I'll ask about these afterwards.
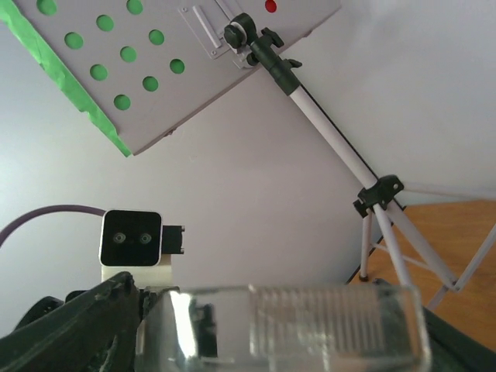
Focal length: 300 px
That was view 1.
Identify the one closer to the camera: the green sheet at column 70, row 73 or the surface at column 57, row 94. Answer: the green sheet at column 70, row 73
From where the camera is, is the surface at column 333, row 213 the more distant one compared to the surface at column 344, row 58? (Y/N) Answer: Y
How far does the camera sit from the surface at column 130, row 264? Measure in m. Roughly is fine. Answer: 0.22 meters
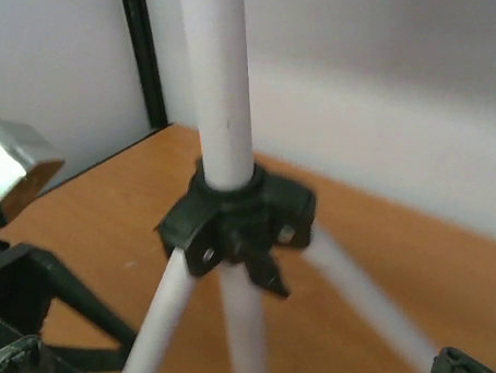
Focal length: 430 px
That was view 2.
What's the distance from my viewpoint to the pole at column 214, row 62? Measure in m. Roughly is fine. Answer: 0.14 meters
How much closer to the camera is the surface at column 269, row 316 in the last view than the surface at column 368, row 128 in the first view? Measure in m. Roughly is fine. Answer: 0.29 meters
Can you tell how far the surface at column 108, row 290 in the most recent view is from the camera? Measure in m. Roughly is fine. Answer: 0.47 meters
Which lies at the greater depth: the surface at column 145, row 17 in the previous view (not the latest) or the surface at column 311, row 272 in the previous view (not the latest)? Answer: the surface at column 311, row 272 in the previous view (not the latest)
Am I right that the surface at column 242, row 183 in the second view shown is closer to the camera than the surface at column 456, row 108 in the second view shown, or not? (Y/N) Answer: Y
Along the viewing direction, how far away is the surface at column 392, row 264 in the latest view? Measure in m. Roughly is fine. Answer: 0.48 meters
